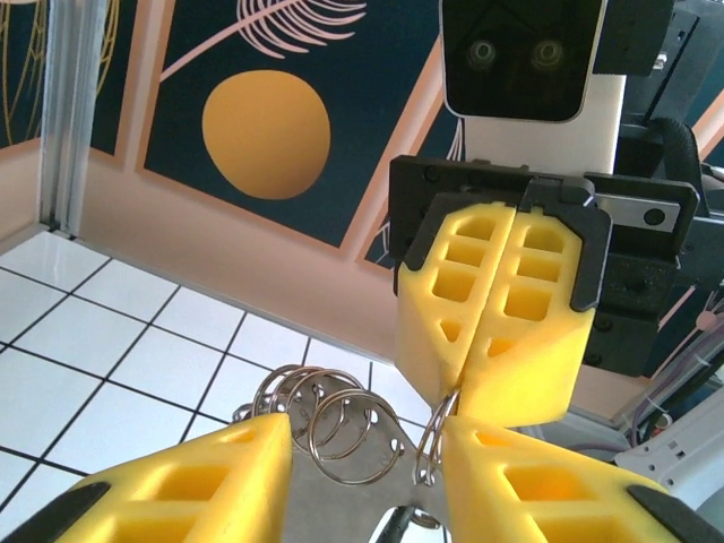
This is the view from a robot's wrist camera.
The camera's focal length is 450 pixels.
Question: Relative to the camera, is the spot at pixel (587, 488) farther off than the spot at pixel (432, 337)? Return a boolean.
Answer: false

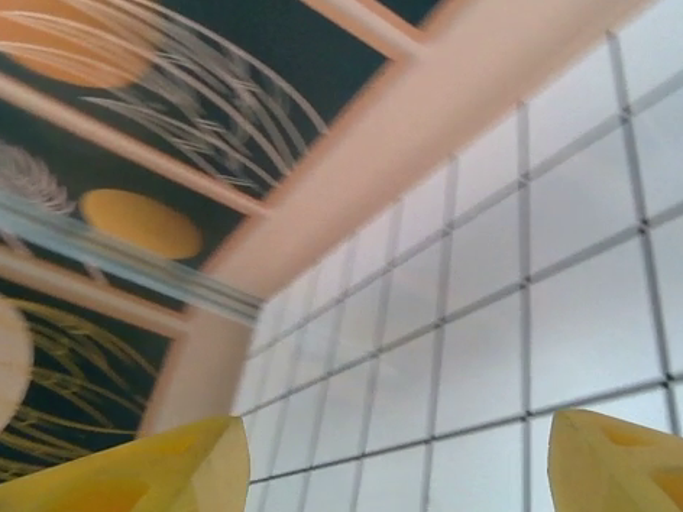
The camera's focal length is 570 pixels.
Question: Relative to the camera, is the spot at pixel (502, 249) farther off than the spot at pixel (138, 75)? Return a boolean.
Answer: false

